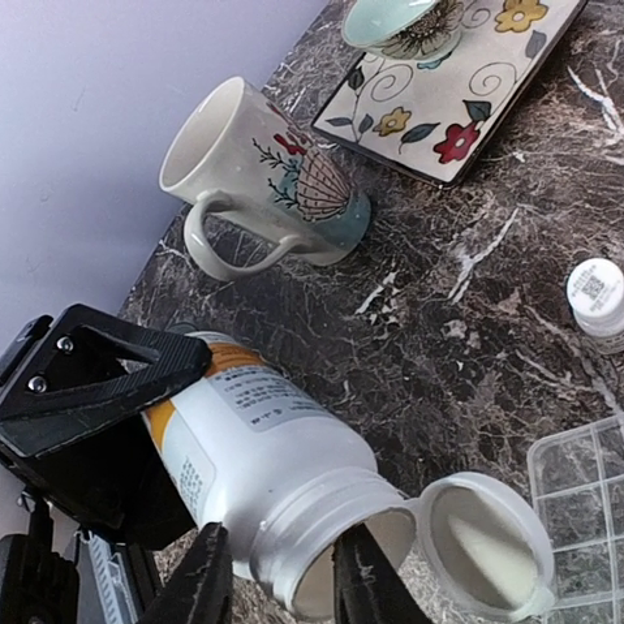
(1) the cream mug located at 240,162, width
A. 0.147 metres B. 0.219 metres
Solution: A. 0.147 metres
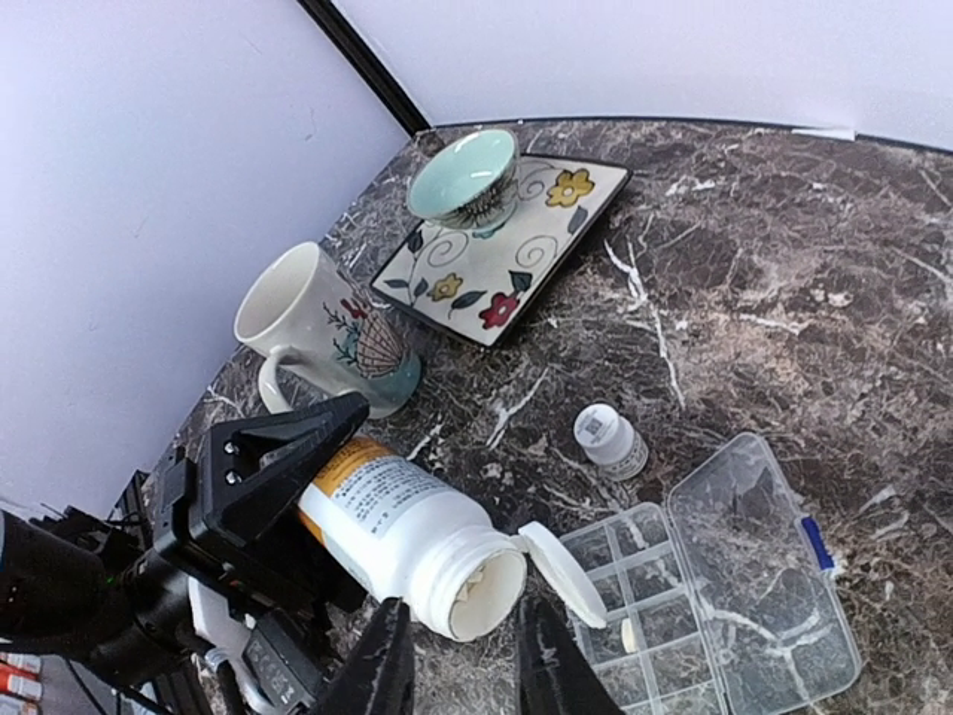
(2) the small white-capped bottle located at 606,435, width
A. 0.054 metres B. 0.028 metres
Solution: B. 0.028 metres
